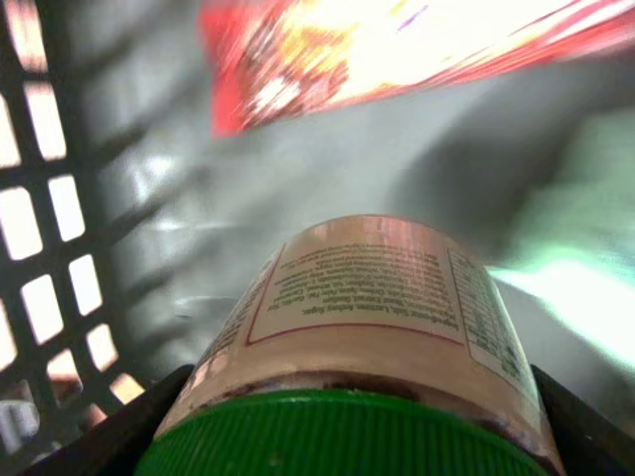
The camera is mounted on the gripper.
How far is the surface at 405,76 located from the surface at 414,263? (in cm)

11.2 cm

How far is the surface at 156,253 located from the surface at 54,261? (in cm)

4.6 cm

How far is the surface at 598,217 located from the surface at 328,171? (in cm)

12.3 cm

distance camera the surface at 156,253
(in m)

0.220 m

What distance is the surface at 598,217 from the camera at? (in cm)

18.2 cm

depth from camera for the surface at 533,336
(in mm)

207 mm

